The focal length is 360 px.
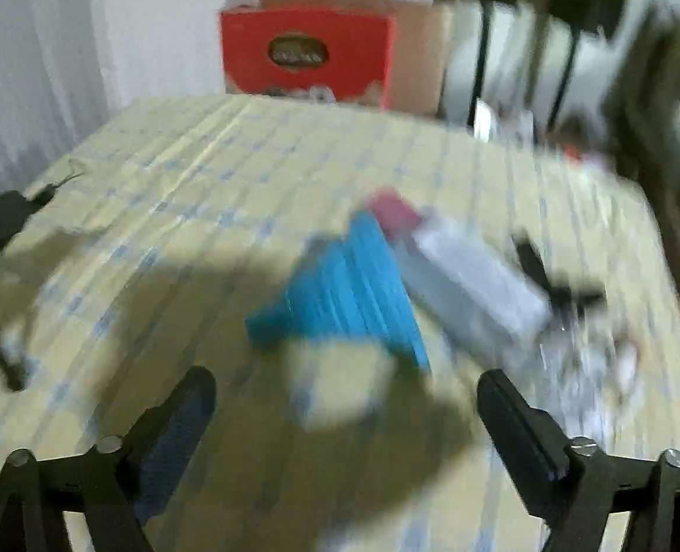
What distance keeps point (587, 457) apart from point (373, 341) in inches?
4.50

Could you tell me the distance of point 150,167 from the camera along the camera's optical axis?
261mm

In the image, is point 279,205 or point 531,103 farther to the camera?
point 531,103

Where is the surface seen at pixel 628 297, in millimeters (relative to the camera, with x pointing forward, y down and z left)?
(185, 16, -193)

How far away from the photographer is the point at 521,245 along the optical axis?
0.588 feet

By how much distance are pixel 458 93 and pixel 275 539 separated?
1.03 metres

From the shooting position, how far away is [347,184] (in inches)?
9.69

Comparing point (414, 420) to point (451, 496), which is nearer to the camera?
point (451, 496)

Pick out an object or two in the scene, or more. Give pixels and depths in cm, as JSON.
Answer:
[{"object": "funnel", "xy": [349, 290], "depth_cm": 13.5}, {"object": "black knob", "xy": [562, 295], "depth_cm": 15.6}, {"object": "grey box", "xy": [479, 273], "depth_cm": 15.5}]

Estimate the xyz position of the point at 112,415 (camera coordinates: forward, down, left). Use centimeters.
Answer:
(13.3, 6.5, 10.5)

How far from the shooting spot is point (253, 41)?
21.11 inches

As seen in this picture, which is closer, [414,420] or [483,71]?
[414,420]

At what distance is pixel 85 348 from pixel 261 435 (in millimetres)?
107

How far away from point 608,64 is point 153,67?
1094 mm

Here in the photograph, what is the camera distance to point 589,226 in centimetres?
23.0

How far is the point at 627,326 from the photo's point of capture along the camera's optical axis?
0.17m

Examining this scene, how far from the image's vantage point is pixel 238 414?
5.53 inches

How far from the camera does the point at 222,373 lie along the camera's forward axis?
0.15m
